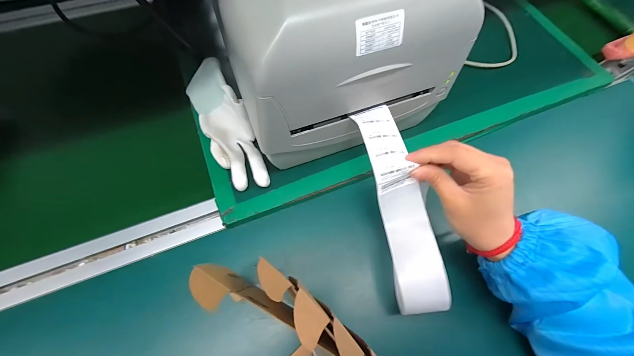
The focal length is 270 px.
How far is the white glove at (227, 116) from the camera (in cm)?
32.5
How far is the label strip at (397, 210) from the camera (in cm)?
25.6
